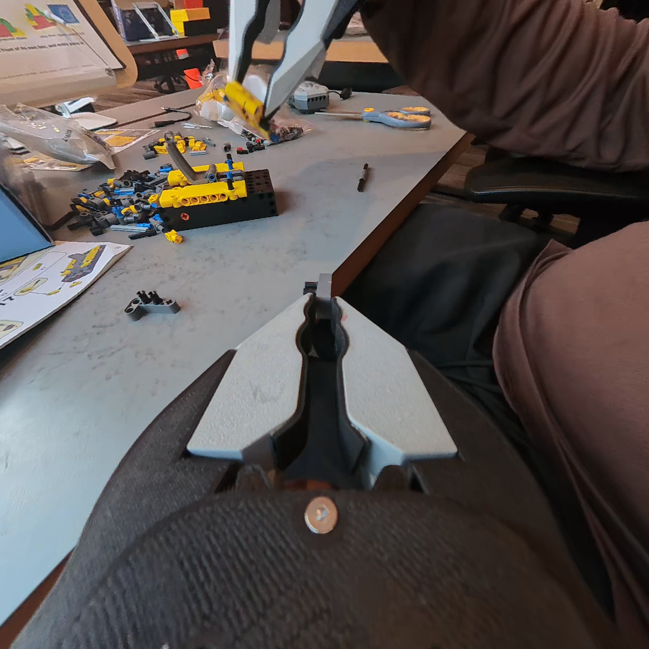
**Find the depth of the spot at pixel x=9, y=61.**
38.9 centimetres.

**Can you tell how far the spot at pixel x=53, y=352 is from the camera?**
16.9 centimetres.

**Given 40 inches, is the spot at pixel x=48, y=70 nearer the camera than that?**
Yes.

